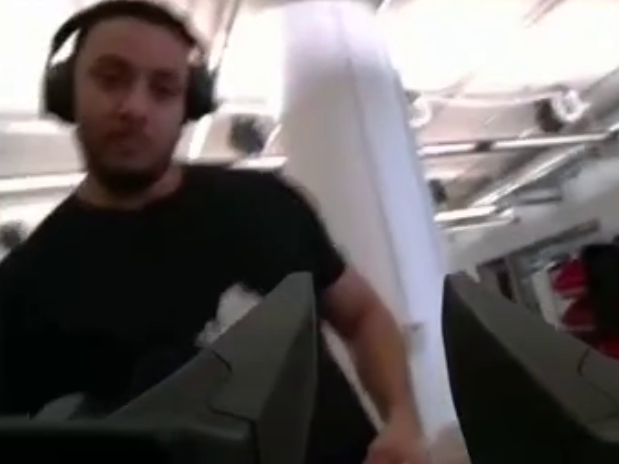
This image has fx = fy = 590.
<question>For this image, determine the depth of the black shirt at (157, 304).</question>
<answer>Somewhere near 0.70 m.</answer>
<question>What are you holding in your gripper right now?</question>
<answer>Nothing can be seen between the gripper's jaws.</answer>
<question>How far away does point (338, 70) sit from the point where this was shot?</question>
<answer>That's 2.82 m.</answer>
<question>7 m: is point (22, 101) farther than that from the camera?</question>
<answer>No</answer>
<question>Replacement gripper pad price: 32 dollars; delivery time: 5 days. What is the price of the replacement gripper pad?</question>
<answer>32 dollars</answer>
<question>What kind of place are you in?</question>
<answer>You are in a bright indoor space with a white column and exposed pipes or ducts along the ceiling.</answer>
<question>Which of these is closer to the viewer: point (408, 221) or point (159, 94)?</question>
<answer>Point (159, 94) is nearer.</answer>
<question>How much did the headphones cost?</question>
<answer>Can't tell from the photo.</answer>
